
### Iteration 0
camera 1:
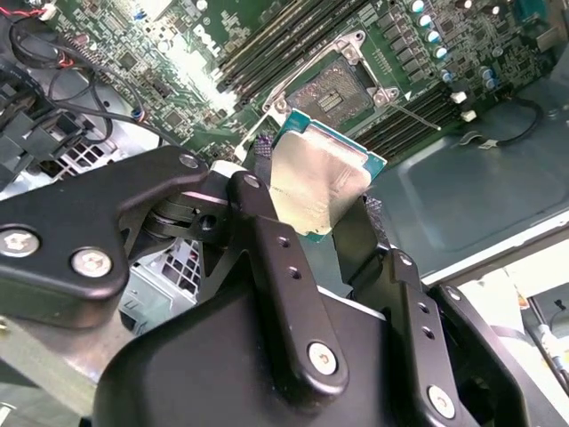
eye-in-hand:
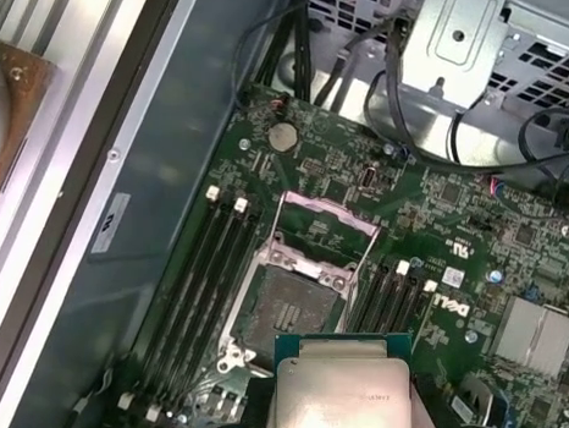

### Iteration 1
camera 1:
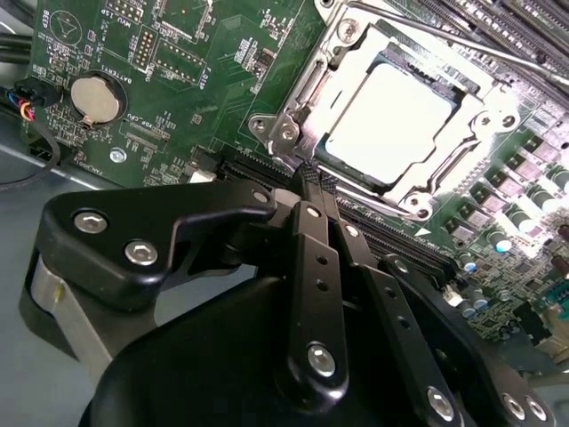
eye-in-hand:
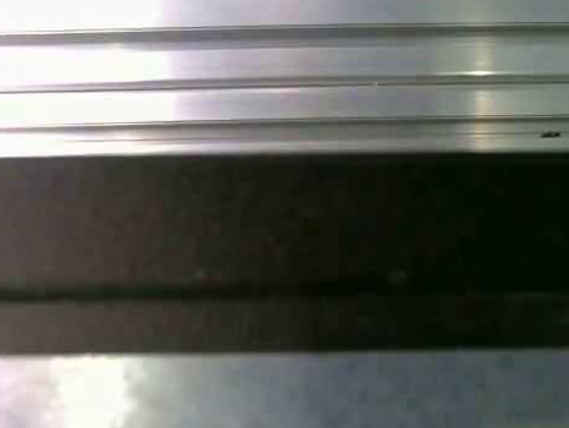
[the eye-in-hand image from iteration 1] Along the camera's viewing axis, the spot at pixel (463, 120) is 20.3 centimeters out.
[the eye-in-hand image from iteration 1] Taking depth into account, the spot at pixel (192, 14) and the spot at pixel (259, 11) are 2.9 centimeters apart.
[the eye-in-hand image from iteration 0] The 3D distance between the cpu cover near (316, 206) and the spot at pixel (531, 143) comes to 16.5 centimeters.
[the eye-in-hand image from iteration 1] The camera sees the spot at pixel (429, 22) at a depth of 20.3 centimeters.
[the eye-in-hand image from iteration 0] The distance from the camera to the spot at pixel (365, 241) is 33.3 centimeters.
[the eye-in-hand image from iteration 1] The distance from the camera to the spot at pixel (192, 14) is 20.8 centimeters.
